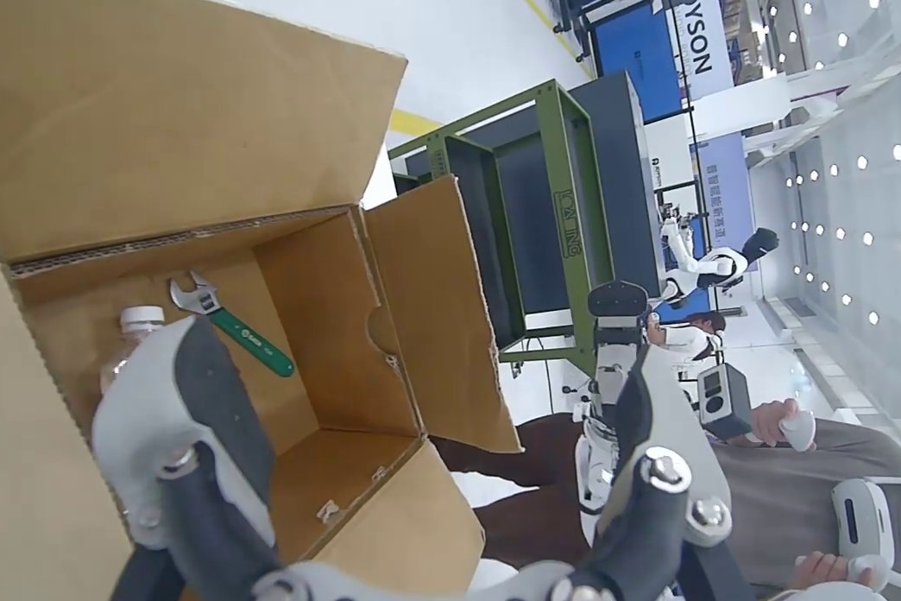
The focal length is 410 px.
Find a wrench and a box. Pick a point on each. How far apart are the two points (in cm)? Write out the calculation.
Wrench: pixel (242, 329), depth: about 41.1 cm
Box: pixel (111, 110), depth: about 16.6 cm
Difference in the image plane: about 10.8 cm
Depth difference = 41.1 - 16.6 = 24.5 cm
Distance = sqrt(difference in the image plane^2 + depth difference^2) = sqrt(10.8^2 + 24.5^2) = 26.8 cm
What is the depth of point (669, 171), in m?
4.501
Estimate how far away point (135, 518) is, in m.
0.075
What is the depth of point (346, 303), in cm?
39.3
